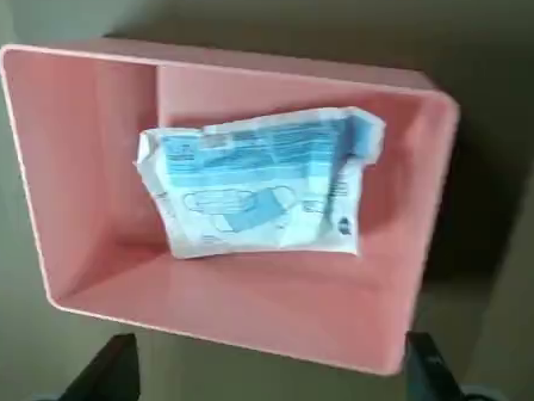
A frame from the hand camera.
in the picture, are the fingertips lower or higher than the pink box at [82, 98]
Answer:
lower
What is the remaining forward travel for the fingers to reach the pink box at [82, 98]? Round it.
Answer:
about 27 centimetres
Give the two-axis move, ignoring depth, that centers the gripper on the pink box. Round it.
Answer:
left 19 centimetres, up 9 centimetres
